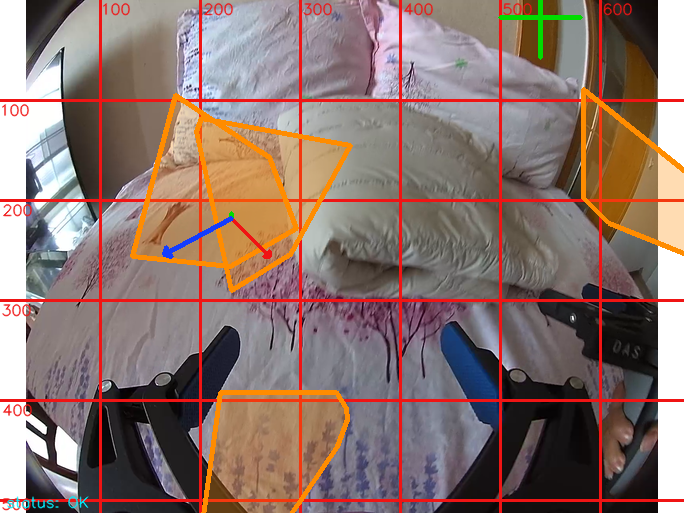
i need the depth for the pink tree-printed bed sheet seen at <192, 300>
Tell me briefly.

7 in, roughly.

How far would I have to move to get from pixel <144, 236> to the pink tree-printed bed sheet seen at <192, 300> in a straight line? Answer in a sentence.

It comes to 6 in.

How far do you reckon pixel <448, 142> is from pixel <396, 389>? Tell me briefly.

Somewhere around 8 in.

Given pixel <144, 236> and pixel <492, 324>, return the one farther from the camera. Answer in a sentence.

Pixel <144, 236> lies farther out.

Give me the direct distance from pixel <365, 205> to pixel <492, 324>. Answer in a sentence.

I'd say 6 in.

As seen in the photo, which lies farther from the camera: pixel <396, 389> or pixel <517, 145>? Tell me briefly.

Pixel <517, 145>, by depth.

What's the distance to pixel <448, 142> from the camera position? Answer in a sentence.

It's about 7 in away.

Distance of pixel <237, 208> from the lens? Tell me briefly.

Depth: 12 in.

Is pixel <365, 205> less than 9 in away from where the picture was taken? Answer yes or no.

Yes

